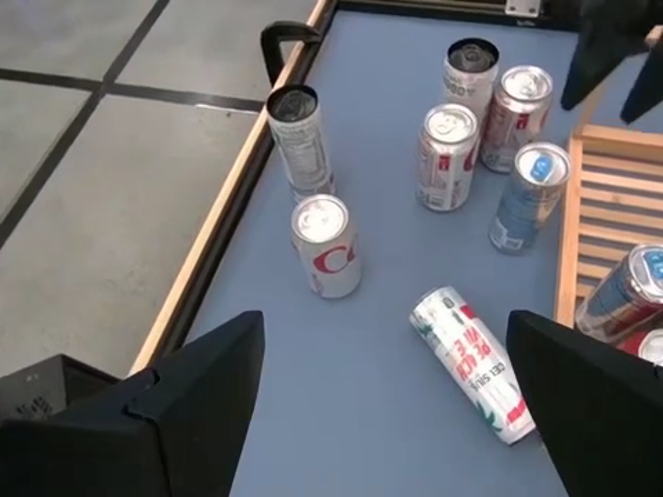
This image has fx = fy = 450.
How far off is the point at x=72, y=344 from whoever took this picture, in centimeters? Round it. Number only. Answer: 136
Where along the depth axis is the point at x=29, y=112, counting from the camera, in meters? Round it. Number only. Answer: 1.92
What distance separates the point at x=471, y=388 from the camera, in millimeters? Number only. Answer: 420
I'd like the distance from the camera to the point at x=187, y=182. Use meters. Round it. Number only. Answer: 1.65
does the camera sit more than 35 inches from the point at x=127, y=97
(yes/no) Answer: yes
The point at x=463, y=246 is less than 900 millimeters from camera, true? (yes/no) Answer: yes
